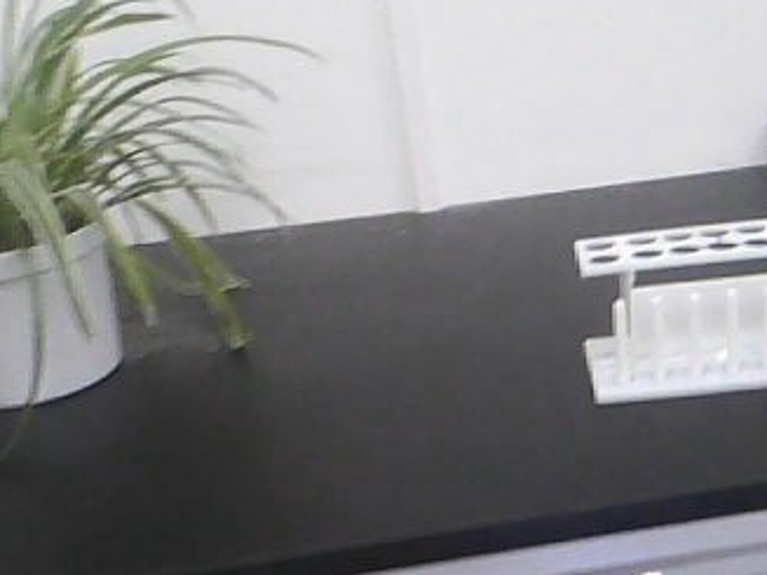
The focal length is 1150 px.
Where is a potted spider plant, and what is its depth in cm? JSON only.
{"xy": [24, 163], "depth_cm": 80.6}
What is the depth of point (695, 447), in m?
0.78
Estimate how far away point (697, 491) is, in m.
0.73
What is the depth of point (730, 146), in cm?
139.7
